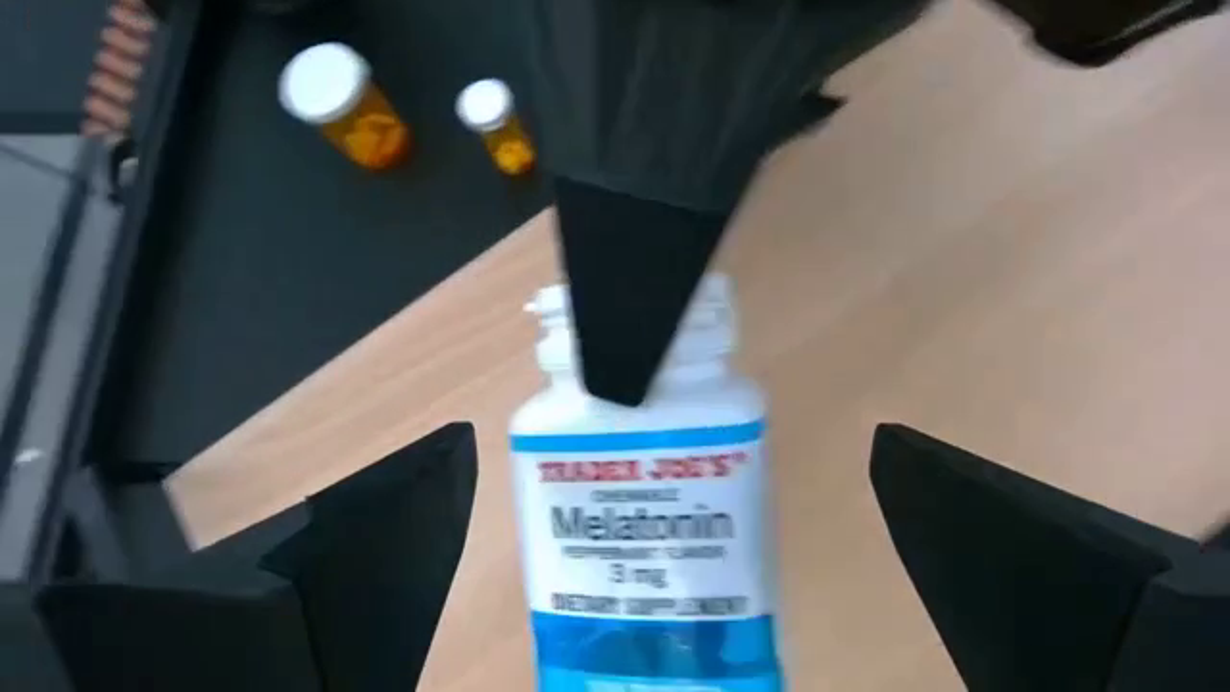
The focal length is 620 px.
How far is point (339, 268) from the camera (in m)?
0.387
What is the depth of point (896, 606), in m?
0.174
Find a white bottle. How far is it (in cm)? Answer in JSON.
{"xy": [642, 479], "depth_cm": 10.4}
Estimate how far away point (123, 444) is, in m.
0.382
